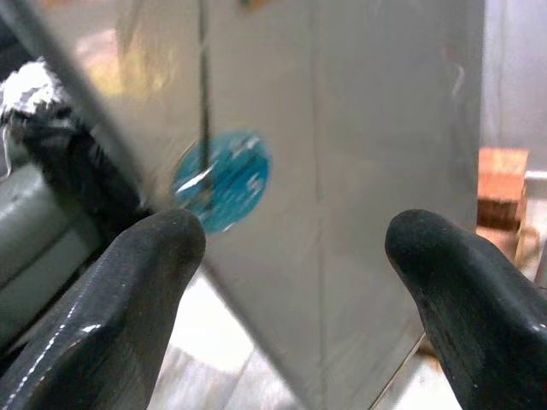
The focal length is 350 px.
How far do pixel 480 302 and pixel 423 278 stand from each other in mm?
21

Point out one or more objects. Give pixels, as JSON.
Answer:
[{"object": "blue sticker", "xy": [224, 179]}]

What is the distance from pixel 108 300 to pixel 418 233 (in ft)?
0.235

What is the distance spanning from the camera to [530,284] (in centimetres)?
6.5

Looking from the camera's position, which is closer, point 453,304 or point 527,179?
point 453,304

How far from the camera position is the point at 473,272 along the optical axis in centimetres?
6.7

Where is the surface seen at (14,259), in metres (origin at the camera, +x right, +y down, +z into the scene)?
(-0.634, 0.133, 0.839)

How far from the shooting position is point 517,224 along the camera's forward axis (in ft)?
2.672

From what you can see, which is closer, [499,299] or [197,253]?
[499,299]

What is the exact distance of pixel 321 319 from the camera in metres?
0.346

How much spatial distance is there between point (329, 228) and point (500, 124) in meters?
0.826

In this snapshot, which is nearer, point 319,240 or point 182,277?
point 182,277

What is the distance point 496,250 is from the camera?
0.074m

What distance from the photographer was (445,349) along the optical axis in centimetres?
7.6

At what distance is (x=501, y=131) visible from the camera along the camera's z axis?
0.897 meters

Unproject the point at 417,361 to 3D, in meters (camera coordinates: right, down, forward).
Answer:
(0.325, 0.361, 0.790)

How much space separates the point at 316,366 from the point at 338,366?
0.054 meters

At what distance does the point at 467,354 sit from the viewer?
67 mm
